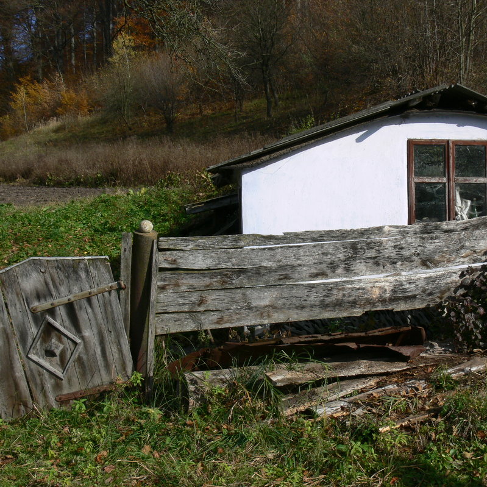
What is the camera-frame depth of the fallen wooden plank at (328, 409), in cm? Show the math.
Edge pixels: (314, 413), (349, 403)
True size across the view ≈ 30.3 cm
Size in pixels = √((349 − 314)² + (413 − 403)²) = 36 px
Focal length ≈ 530 px
Distance from the camera = focal length × true size ÷ size in pixels = 530 × 30.3 ÷ 36 = 446.1 cm
